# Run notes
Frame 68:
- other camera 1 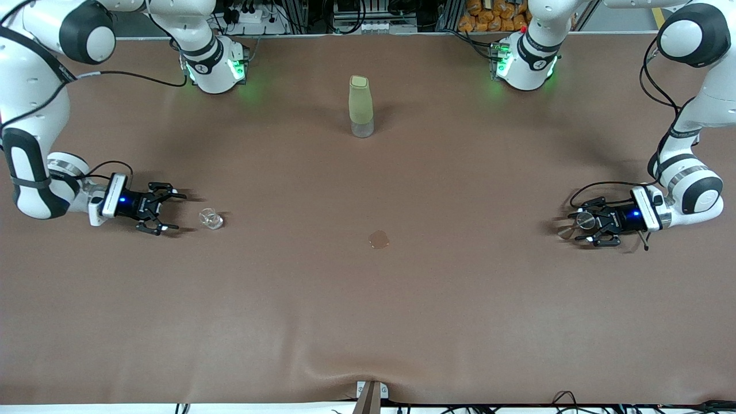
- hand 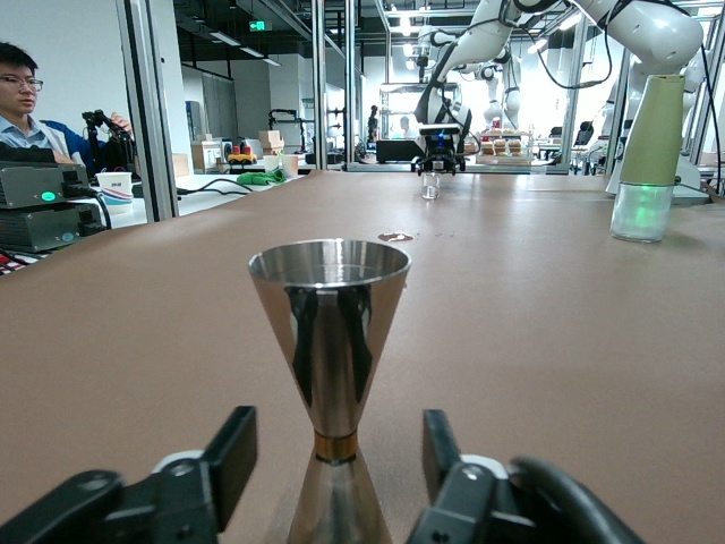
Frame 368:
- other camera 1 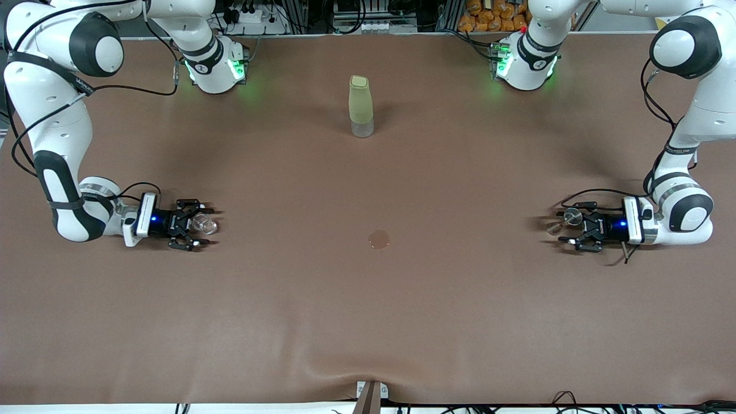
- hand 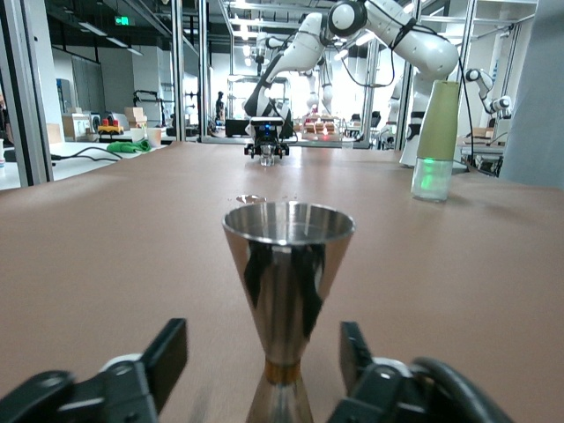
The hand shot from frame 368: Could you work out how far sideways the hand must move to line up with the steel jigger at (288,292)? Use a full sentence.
The side offset from the fingertips to the steel jigger at (288,292) works out to 0.012 meters to the right.
